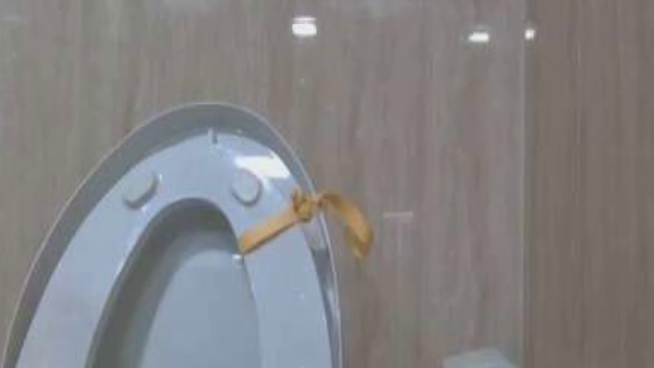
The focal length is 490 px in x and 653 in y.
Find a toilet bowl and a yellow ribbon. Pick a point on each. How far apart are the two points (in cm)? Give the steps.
Toilet bowl: pixel (149, 329), depth ≈ 59.8 cm
Yellow ribbon: pixel (306, 205), depth ≈ 57.1 cm
Difference across the image ≈ 22.8 cm
Depth difference = 59.8 - 57.1 = 2.7 cm
Total distance = sqrt(difference across the image^2 + depth difference^2) = sqrt(22.8^2 + 2.7^2) = 23.0 cm
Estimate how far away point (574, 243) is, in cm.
60.6
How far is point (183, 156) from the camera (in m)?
0.604
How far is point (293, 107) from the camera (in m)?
0.862
